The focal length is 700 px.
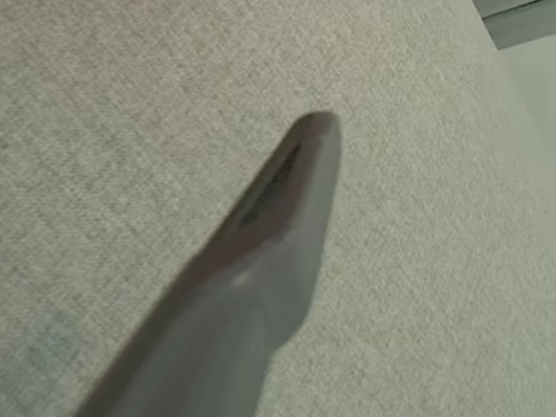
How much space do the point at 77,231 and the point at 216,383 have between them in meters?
0.11

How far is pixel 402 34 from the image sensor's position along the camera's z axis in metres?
0.30

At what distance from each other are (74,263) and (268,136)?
0.07 m

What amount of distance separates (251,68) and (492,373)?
0.596 ft

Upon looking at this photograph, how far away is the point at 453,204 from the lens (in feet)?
1.02

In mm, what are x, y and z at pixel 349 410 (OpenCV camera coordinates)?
(24, 64, 236)

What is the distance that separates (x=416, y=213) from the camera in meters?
0.28

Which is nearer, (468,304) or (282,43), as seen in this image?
(282,43)

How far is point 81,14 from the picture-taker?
18.2cm

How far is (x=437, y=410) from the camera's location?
0.899 ft

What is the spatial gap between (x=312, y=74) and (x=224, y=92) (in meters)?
0.04

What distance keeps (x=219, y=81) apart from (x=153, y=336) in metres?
0.14

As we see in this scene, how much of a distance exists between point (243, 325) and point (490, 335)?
0.26 m

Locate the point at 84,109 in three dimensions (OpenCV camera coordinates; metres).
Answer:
(-0.045, -0.024, 0.180)

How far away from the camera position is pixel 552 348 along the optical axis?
0.37m

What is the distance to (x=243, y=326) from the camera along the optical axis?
8.1cm

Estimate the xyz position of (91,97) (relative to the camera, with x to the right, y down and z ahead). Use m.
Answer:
(-0.044, -0.027, 0.182)

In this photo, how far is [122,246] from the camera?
7.23 inches

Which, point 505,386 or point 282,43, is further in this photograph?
point 505,386

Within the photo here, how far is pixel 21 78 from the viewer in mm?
170
